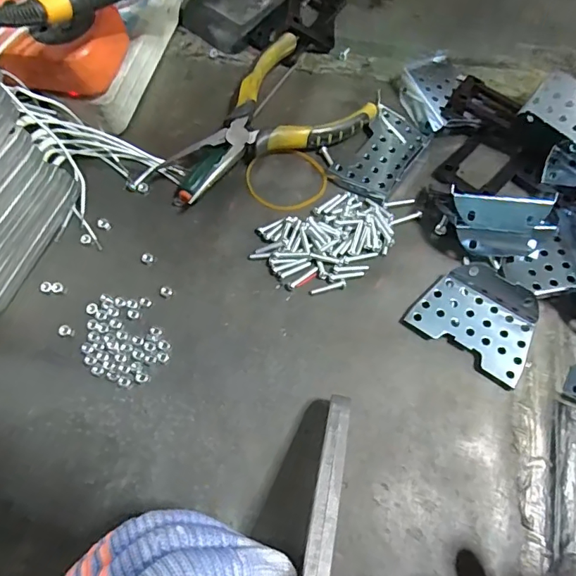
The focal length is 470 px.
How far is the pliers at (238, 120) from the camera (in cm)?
33.0
